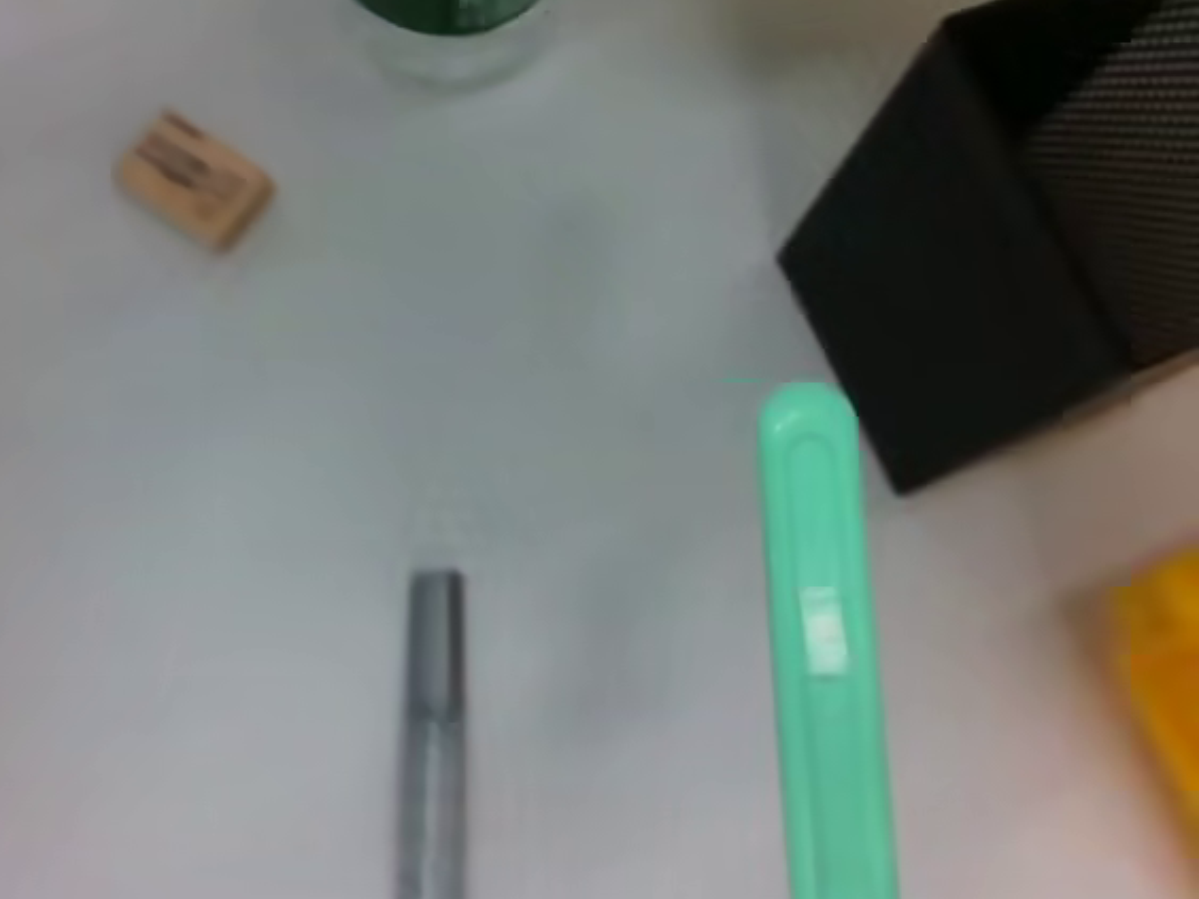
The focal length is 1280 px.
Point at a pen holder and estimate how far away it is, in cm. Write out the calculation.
Position in the image: (1029, 228)
Endpoints: (952, 15), (1119, 394)
Size in the image = sqrt((1119 - 952)^2 + (394 - 15)^2) = 414 px
Physical size ≈ 7.3 cm
Distance from the camera = focal length * physical size / size in the image = 1280 * 7.3 / 414 = 22.6 cm
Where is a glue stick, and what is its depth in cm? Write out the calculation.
Position in the image: (432, 747)
Endpoints: (400, 748), (464, 748)
Size in the image = 464 - 400 = 64 px
Physical size ≈ 1.5 cm
Distance from the camera = focal length * physical size / size in the image = 1280 * 1.5 / 64 = 30.0 cm
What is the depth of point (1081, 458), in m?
0.33
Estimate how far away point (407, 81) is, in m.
0.34
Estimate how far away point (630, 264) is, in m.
0.33
